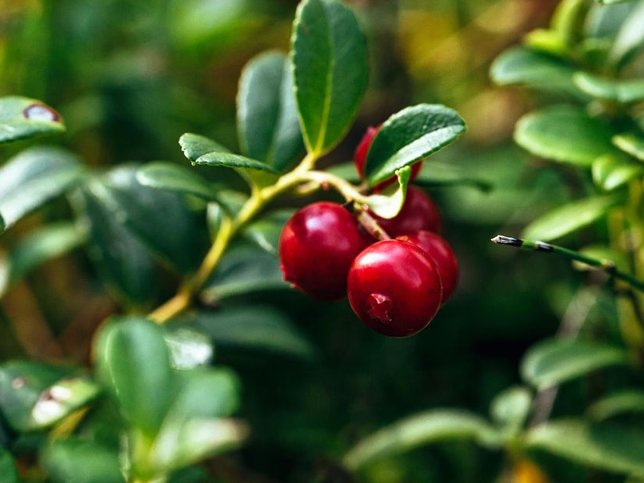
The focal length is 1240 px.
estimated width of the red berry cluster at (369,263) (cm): 1.5
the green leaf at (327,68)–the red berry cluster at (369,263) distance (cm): 2.2
